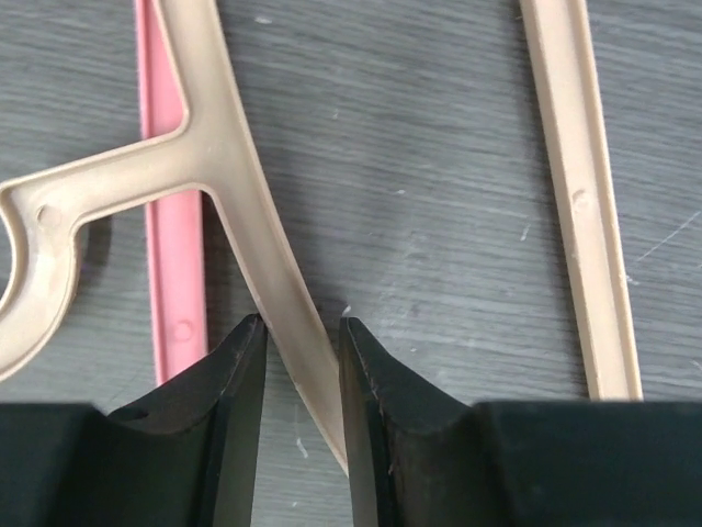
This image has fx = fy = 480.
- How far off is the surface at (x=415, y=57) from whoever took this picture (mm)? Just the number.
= 141
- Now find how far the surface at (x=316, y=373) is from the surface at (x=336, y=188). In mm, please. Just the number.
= 59
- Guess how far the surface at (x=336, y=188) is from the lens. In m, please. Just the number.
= 0.145
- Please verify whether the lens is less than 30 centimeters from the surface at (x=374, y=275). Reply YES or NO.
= YES
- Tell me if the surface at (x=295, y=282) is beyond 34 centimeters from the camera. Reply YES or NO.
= NO
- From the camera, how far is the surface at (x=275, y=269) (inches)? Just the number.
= 5.6
